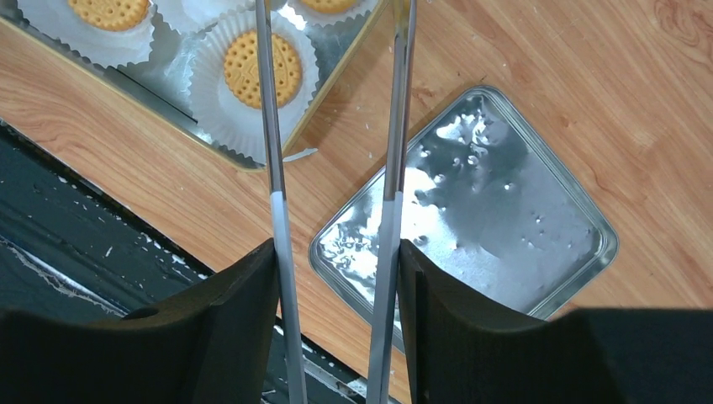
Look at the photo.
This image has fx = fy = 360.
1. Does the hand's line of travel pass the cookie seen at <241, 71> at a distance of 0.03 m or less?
no
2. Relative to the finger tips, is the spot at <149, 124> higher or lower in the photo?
higher
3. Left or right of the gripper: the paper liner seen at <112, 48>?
left
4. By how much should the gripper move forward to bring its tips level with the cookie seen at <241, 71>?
5.1 in
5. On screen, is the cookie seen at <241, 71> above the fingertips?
yes
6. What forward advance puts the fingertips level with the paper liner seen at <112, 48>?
5.0 in
